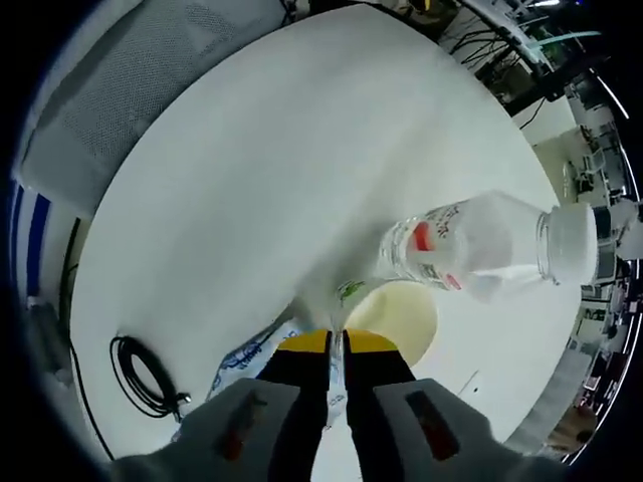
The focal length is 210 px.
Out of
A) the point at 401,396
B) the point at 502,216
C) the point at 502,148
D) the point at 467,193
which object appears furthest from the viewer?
the point at 502,148

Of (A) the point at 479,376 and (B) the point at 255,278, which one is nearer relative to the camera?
(B) the point at 255,278

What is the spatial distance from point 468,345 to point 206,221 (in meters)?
0.343

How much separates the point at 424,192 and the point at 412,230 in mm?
96

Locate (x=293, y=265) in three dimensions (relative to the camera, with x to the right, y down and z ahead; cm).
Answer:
(-3.5, 2.8, 18.5)

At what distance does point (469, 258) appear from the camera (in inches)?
3.32

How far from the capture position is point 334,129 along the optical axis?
20.2 centimetres

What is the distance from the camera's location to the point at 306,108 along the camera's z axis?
199mm

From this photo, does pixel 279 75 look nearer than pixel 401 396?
No

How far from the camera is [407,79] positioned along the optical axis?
0.747ft

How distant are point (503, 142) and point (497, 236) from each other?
338 millimetres

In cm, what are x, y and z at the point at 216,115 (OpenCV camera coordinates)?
(-12.9, -13.1, 18.2)

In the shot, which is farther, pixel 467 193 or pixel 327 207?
pixel 467 193

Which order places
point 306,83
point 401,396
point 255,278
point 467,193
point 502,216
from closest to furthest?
1. point 401,396
2. point 502,216
3. point 255,278
4. point 306,83
5. point 467,193

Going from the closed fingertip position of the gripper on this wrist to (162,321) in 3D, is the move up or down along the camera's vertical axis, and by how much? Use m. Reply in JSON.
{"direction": "down", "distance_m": 0.038}

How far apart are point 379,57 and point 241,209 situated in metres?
0.284

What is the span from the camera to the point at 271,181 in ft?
0.615

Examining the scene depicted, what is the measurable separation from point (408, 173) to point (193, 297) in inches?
10.03

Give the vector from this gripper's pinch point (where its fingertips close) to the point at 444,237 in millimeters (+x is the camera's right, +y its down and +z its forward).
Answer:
(47, -54, -27)

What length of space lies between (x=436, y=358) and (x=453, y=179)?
0.221m

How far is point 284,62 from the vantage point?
0.655ft

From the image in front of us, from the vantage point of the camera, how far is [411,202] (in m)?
0.209

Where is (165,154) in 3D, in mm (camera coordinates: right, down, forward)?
(-187, -89, 169)

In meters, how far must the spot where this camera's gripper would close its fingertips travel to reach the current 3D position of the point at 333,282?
0.064

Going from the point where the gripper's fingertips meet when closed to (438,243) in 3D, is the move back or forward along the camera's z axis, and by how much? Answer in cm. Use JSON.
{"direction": "back", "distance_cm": 2.3}

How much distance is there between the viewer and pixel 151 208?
163 millimetres

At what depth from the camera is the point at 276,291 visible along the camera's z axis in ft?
0.592
